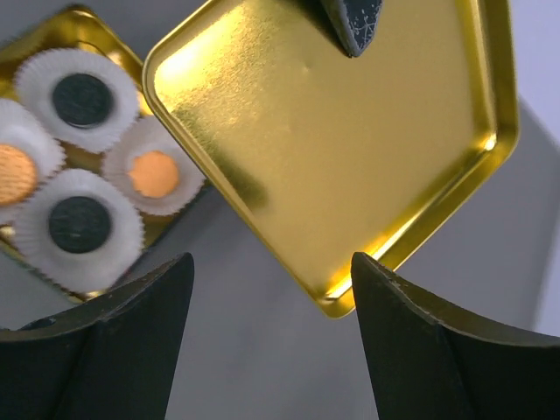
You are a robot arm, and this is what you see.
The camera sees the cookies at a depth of 29.9 cm.
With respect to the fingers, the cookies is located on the left.
